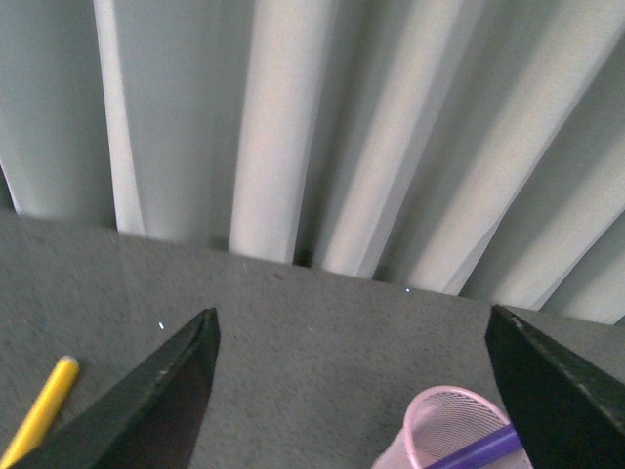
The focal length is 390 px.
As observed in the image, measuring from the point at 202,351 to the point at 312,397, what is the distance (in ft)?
1.032

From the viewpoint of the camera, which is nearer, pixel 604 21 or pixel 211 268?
pixel 604 21

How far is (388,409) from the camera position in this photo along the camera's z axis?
0.379 meters

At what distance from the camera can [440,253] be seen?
50.2 centimetres

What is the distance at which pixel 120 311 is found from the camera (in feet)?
1.322

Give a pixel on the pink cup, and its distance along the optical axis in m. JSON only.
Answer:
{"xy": [444, 429], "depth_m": 0.299}

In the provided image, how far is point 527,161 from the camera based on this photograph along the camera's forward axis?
15.35 inches

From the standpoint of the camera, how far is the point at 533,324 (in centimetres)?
54.4

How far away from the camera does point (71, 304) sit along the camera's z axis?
39.6 centimetres

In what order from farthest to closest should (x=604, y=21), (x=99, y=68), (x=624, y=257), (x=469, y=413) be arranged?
(x=624, y=257) → (x=99, y=68) → (x=604, y=21) → (x=469, y=413)

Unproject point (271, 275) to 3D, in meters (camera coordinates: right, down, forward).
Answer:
(-0.052, 0.045, 0.502)

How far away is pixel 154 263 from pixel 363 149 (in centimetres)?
28.2

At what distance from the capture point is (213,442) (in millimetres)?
320

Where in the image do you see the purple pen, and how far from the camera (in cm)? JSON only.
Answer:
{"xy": [479, 450], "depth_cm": 26.8}

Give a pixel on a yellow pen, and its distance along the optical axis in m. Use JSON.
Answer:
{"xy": [45, 415], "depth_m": 0.299}

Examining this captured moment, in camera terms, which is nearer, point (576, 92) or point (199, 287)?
point (576, 92)

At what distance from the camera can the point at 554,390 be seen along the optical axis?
7.5 cm

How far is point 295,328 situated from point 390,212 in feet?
0.576

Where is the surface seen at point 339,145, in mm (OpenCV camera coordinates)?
(31, -110, 452)
